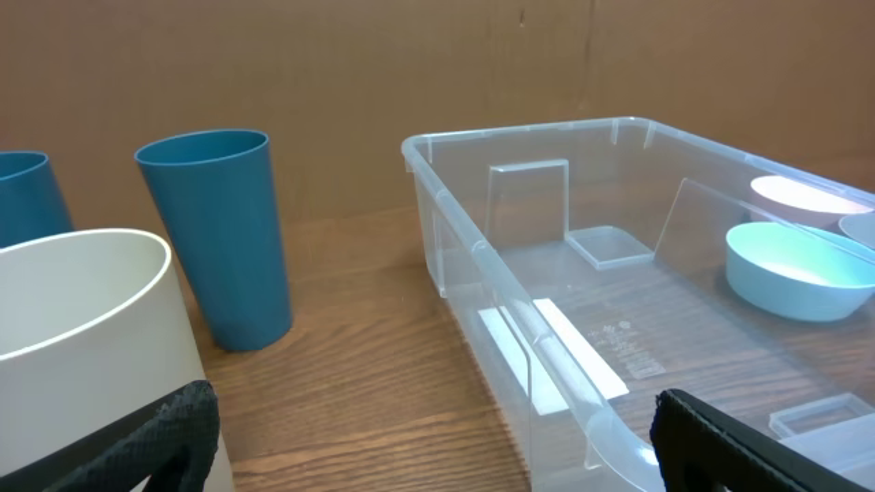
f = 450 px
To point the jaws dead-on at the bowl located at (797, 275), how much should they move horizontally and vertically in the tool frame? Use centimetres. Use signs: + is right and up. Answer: 27.7, -9.7
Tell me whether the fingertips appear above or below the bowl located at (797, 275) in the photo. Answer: below
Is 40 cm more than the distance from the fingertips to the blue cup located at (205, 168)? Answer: yes
